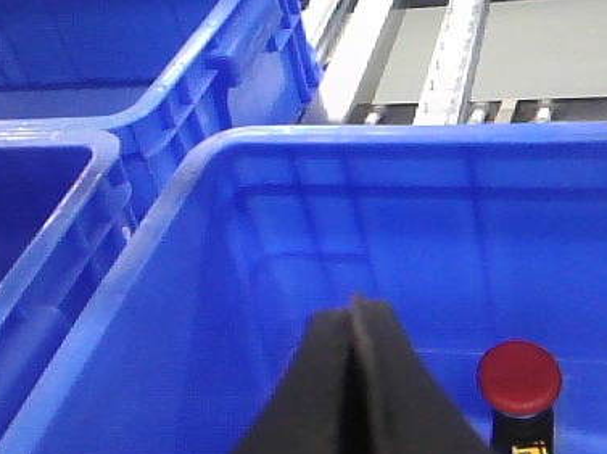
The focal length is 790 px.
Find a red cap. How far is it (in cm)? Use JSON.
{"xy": [519, 372], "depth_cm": 35.8}
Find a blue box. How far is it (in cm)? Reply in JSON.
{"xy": [160, 39], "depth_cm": 76.5}
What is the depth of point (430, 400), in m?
0.087
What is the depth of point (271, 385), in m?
0.462
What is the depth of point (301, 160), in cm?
39.7
